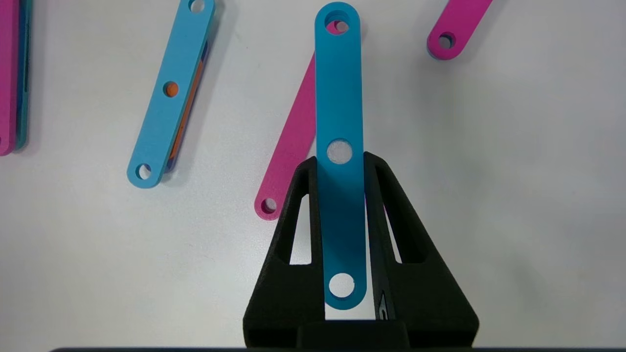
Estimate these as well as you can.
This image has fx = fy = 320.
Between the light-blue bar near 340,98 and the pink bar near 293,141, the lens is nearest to the light-blue bar.
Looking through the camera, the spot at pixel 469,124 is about 18.1 cm away.
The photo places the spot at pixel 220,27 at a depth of 19.1 cm.
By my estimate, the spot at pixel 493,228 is 18.0 cm from the camera.
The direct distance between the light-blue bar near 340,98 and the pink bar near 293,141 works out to 6.1 cm.
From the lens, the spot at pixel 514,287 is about 17.9 cm away.
